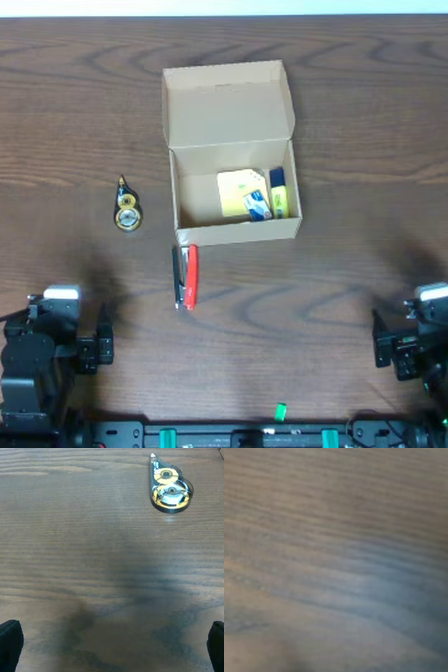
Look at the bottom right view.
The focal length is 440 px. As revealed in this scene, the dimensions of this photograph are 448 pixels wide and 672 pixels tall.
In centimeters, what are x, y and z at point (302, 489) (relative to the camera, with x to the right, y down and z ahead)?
(-1.7, -3.6, 22.8)

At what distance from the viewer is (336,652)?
18.7 cm

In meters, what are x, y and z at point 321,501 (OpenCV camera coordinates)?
(-0.007, -0.030, 0.225)

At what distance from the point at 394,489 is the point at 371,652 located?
9.0 cm

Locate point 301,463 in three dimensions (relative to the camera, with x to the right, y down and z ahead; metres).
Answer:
(-0.018, -0.051, 0.236)

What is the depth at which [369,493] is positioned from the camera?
22.9 cm

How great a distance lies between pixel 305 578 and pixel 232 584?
0.108 feet

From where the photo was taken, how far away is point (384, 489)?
9.11 inches

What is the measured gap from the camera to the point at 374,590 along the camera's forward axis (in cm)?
20.2

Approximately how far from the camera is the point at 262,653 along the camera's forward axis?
18.5cm

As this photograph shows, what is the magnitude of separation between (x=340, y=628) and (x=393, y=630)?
0.077 feet

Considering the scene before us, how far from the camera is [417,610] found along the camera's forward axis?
0.199 m

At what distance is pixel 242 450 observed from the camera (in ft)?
0.779

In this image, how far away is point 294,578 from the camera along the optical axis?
0.203 m

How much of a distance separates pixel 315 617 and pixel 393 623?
3.5 cm

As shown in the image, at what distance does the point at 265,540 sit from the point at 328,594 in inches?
1.61

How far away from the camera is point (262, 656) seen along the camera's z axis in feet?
0.605

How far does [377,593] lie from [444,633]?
0.035 metres
